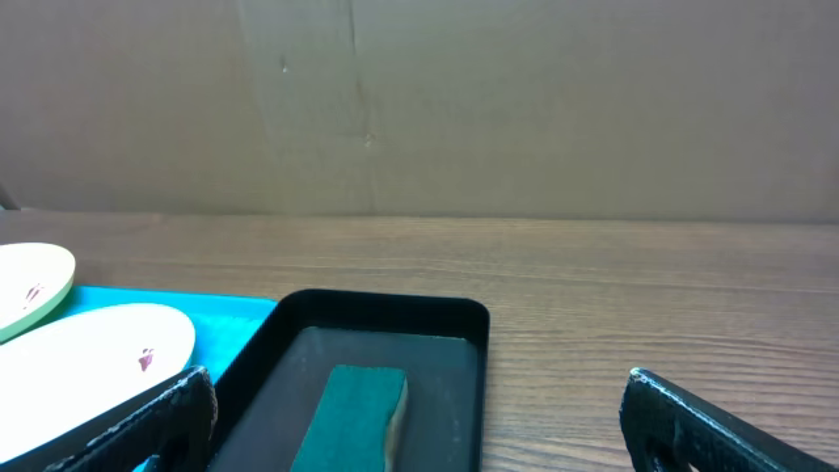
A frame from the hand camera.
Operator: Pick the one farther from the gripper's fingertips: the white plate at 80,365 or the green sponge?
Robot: white plate
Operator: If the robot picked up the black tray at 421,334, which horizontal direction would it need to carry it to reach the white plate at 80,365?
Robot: left
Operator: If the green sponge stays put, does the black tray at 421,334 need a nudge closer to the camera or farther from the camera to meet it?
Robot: closer
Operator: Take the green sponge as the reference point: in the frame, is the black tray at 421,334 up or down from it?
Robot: up
